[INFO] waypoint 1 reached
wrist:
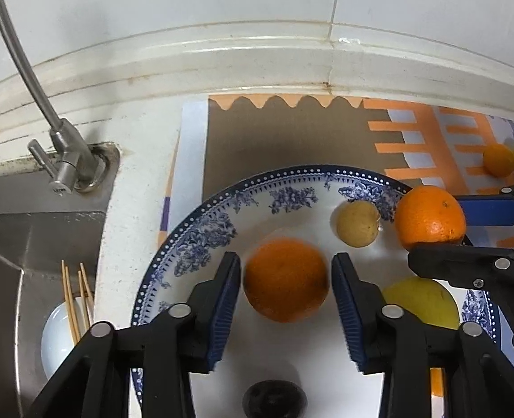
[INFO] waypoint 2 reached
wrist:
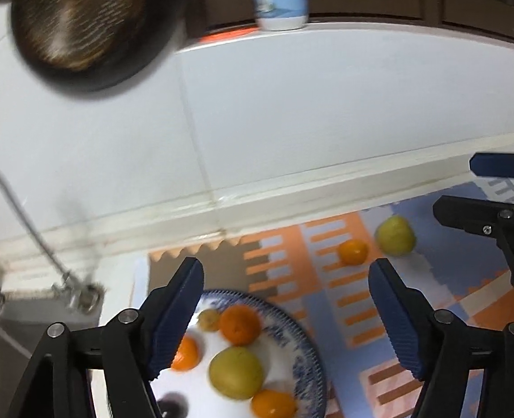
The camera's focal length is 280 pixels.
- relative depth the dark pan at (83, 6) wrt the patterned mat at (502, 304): -1.7 inches.
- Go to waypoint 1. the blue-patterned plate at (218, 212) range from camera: 6.3 inches.
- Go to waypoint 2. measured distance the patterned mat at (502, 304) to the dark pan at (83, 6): 21.2 inches.
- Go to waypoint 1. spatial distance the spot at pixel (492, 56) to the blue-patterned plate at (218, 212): 13.4 inches.
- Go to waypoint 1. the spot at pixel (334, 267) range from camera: 4.3 inches.
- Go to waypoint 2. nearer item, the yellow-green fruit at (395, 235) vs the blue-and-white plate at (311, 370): The blue-and-white plate.
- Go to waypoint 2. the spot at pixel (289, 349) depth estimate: 9.2 inches.
